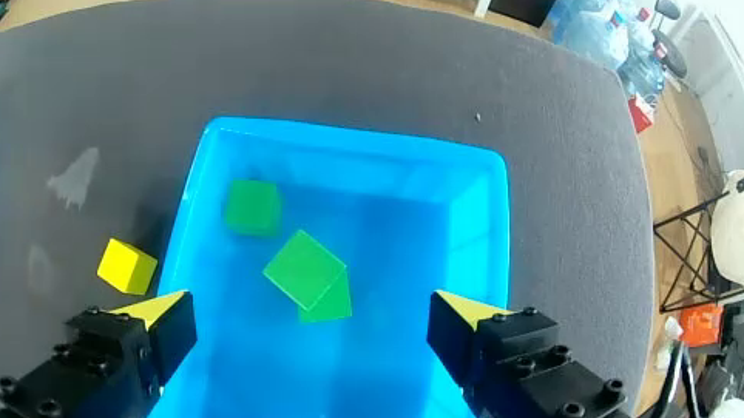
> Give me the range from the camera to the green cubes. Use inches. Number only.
5.8
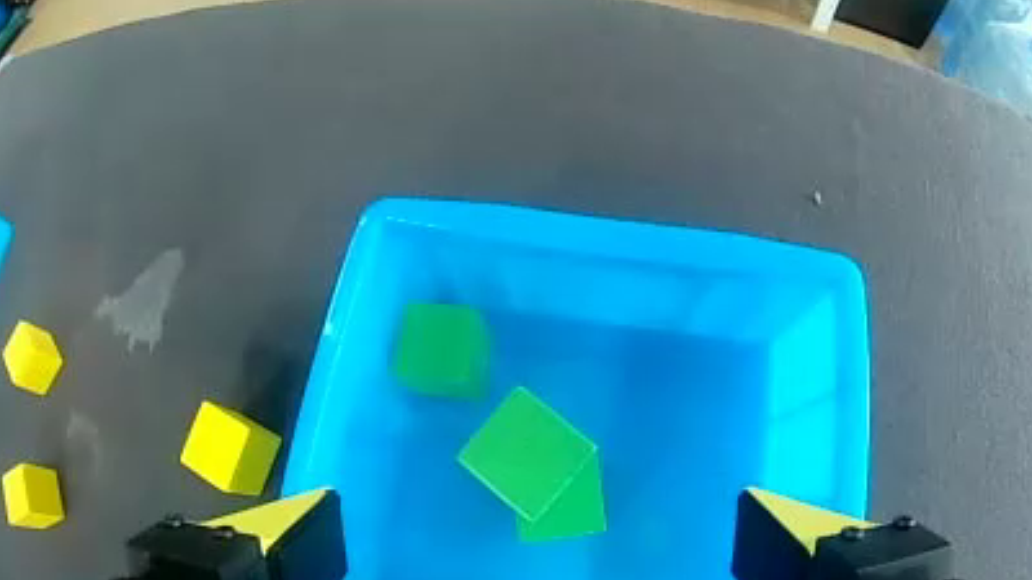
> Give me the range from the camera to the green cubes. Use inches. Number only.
5.9
